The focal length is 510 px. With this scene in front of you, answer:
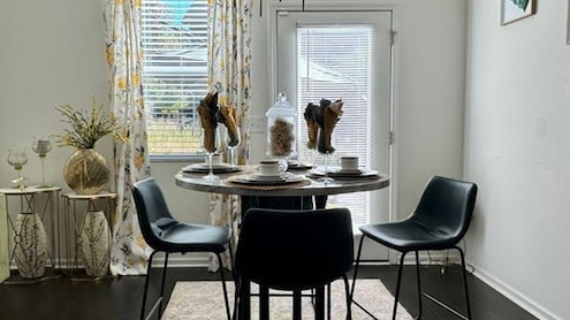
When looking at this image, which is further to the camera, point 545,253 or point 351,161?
point 545,253

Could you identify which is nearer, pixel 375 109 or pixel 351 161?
pixel 351 161

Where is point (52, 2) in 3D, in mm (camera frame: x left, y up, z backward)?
(1796, 1215, -3882)

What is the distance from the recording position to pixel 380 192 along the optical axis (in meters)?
4.14

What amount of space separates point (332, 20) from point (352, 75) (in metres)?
0.46

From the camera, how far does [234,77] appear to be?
12.7 ft

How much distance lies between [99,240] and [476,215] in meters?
2.81

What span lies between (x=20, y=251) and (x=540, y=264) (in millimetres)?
3469

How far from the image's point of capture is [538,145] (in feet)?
10.1

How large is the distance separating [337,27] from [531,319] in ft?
7.94

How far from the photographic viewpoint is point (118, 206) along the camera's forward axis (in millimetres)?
3853

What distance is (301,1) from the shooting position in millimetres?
4016

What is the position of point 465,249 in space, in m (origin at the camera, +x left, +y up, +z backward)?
(-1.41, -0.70, -4.05)

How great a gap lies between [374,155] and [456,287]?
3.78ft

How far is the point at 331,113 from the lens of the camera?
2.36m

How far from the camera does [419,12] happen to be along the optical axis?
4073 mm

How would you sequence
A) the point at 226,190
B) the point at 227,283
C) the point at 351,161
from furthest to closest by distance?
the point at 227,283 → the point at 351,161 → the point at 226,190

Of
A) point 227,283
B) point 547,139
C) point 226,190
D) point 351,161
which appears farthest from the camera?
point 227,283

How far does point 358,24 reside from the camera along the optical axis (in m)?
4.03

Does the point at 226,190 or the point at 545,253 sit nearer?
the point at 226,190

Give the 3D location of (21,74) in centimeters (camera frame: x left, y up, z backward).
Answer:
(206, 67, -390)

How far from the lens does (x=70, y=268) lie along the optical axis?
394cm

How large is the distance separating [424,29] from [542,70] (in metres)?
1.24
